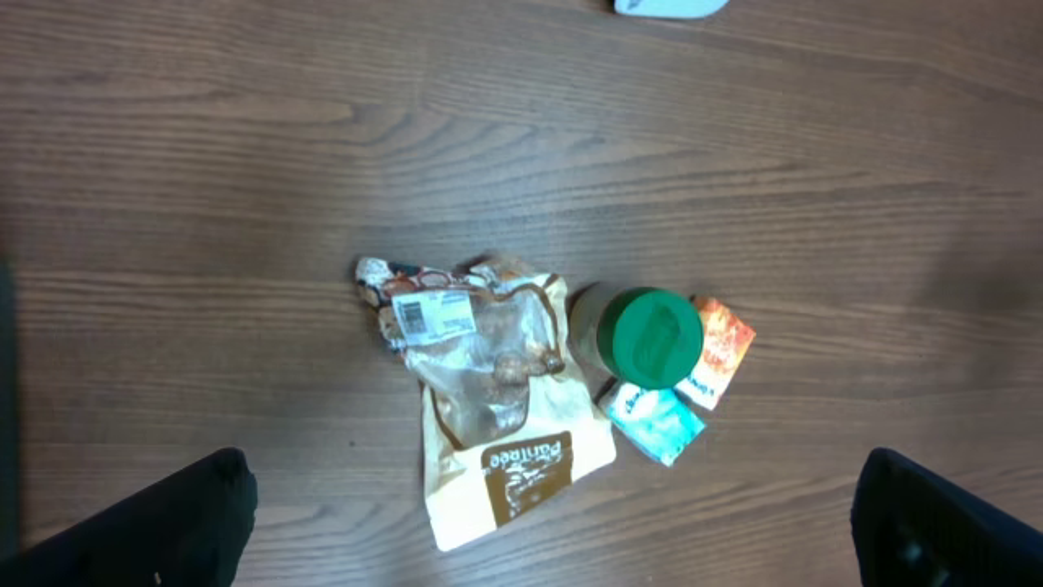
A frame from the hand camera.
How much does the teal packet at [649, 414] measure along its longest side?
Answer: It measures roughly 7.4 cm.
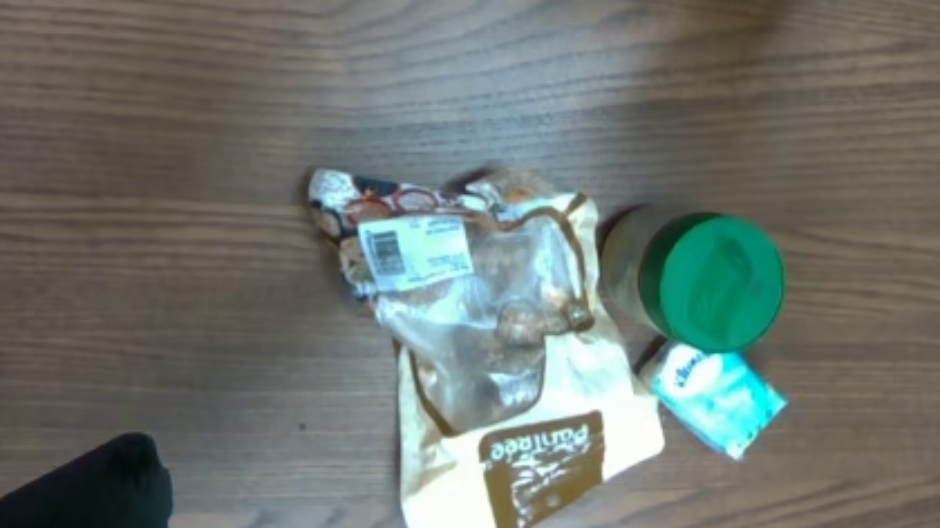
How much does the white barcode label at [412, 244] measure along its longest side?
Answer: It measures roughly 4.8 cm.
